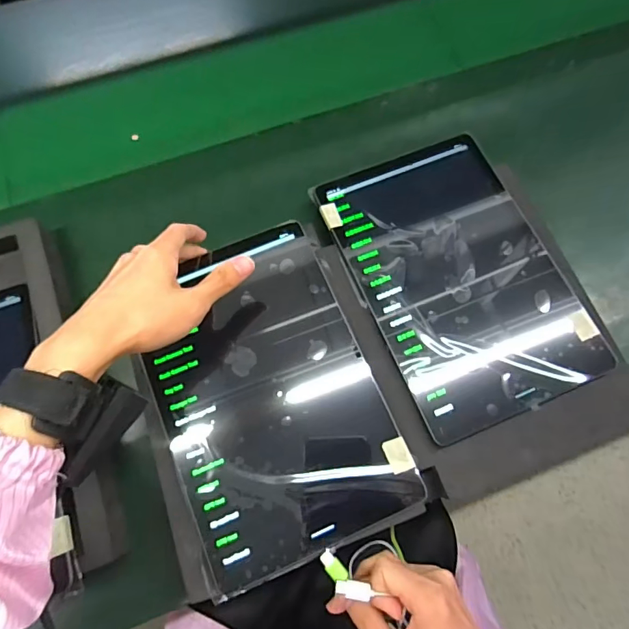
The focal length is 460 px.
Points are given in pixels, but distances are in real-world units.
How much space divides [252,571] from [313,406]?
0.124m

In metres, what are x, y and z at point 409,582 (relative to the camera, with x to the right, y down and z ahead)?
(0.063, 0.177, 0.300)

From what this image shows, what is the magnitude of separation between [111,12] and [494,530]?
120.1 cm

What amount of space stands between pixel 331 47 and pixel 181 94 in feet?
0.582

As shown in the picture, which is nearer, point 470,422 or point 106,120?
point 470,422

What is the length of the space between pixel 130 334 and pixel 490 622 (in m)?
0.520

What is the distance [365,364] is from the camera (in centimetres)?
37.1

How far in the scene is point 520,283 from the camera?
15.27 inches

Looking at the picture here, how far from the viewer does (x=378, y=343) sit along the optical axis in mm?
380

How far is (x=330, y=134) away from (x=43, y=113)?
307 mm

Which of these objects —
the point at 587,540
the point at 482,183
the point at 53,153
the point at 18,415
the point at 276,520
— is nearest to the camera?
the point at 18,415

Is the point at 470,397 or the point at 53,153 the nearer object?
the point at 470,397

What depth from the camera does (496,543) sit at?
3.381 feet

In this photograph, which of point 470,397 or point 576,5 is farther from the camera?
point 576,5

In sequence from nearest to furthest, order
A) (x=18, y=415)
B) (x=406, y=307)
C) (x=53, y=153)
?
(x=18, y=415) → (x=406, y=307) → (x=53, y=153)

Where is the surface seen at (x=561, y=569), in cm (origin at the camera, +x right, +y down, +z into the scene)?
(54.8, 56.7, 100.8)

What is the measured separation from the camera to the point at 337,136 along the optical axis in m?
0.476

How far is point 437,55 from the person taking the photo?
19.60 inches

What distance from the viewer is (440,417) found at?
357 mm

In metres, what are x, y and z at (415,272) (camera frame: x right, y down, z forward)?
(0.089, -0.037, 0.398)

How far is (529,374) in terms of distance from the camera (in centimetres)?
36.4

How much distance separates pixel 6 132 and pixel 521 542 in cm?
119.8

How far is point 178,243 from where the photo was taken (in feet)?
1.097
